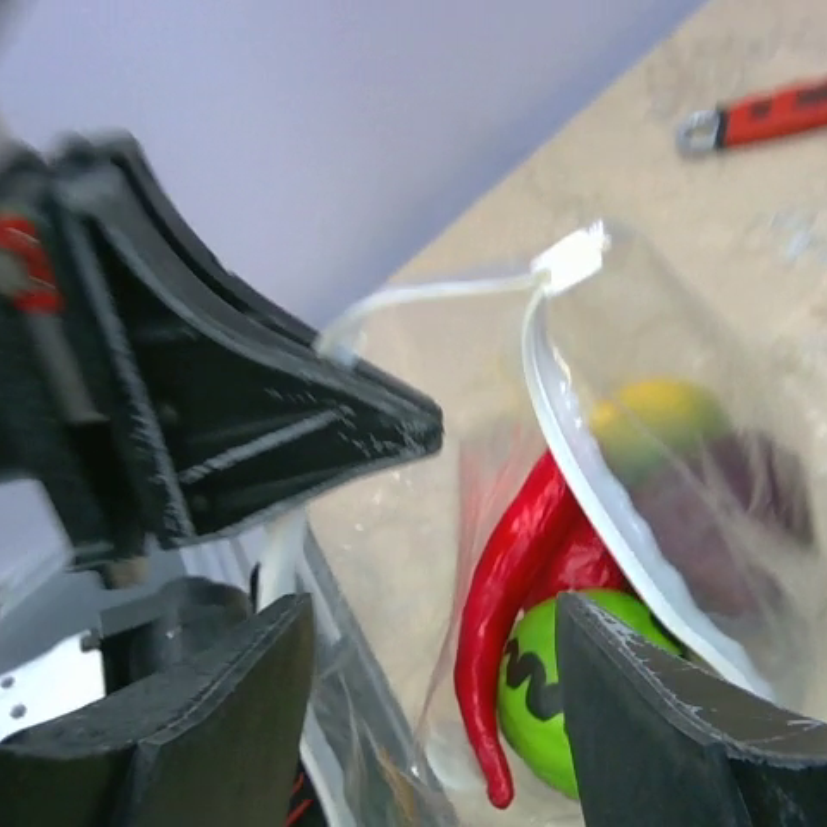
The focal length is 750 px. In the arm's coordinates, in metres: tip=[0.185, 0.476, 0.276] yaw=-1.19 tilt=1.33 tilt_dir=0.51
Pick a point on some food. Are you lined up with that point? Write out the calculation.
Food: at (531, 702)
Going straight down, the gripper lands at: (702, 770)
Gap right in the picture ≈ -0.036 m
Gap up in the picture ≈ 0.012 m
Picture right, in the arm's axes = (cos(yaw), sin(yaw)) = (cos(-1.19), sin(-1.19)) = (0.372, -0.928)
Picture up, in the arm's axes = (-sin(yaw), cos(yaw)) = (0.928, 0.372)
Move = gap right × picture right + gap up × picture up = -0.036 × (0.372, -0.928) + 0.012 × (0.928, 0.372) = (-0.002, 0.038) m
Goal = tip + move = (0.185, 0.476) + (-0.002, 0.038) = (0.183, 0.514) m
Distance to move = √((-0.002)² + 0.038²) = 0.038 m
Lined up (within 0.02 m)? 0.038 ≥ 0.02, so no
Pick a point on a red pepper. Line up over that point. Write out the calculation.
Red pepper: at (581, 569)
Going straight down, the gripper lands at: (702, 770)
Gap right in the picture ≈ -0.012 m
Gap up in the picture ≈ 0.060 m
Picture right, in the arm's axes = (cos(yaw), sin(yaw)) = (cos(-1.19), sin(-1.19)) = (0.372, -0.928)
Picture up, in the arm's axes = (-sin(yaw), cos(yaw)) = (0.928, 0.372)
Move = gap right × picture right + gap up × picture up = -0.012 × (0.372, -0.928) + 0.060 × (0.928, 0.372) = (0.051, 0.033) m
Goal = tip + move = (0.185, 0.476) + (0.051, 0.033) = (0.236, 0.509) m
Distance to move = √(0.051² + 0.033²) = 0.061 m
Lined up to begin with (within 0.02 m)? 0.061 ≥ 0.02, so no
